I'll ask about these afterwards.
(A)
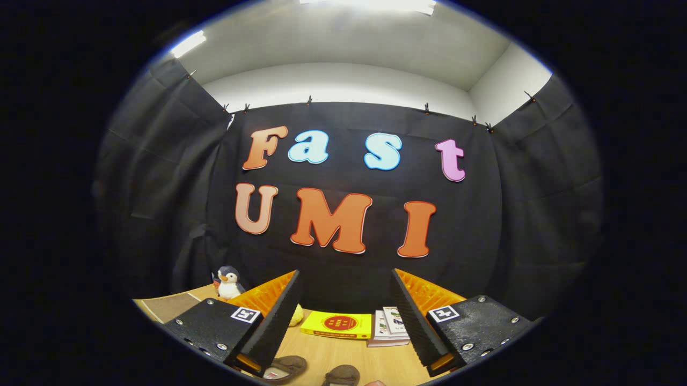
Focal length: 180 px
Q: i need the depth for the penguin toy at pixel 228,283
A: 22 in
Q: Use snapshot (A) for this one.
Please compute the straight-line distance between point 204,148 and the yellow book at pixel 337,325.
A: 59 in
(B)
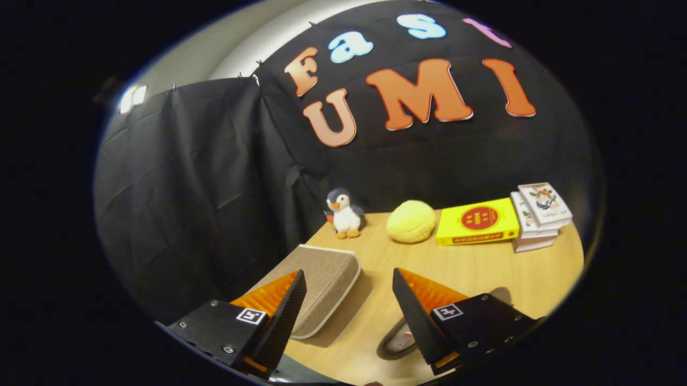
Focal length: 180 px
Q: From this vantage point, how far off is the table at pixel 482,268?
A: 14 in
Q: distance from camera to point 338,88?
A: 28 in
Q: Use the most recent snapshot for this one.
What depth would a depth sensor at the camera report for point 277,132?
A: 41 in
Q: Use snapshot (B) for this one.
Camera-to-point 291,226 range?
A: 43 in
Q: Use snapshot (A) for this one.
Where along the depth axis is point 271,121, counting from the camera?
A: 44 in
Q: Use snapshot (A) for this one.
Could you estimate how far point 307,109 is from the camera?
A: 43 in
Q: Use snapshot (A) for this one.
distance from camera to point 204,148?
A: 36 in
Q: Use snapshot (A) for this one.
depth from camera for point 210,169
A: 38 in
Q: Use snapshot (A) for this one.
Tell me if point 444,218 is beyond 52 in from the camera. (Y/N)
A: N
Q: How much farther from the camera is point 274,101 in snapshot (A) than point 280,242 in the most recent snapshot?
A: 14 in
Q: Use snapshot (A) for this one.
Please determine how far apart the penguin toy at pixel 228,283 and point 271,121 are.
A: 48 in
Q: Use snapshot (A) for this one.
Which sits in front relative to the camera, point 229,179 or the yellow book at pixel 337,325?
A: the yellow book at pixel 337,325
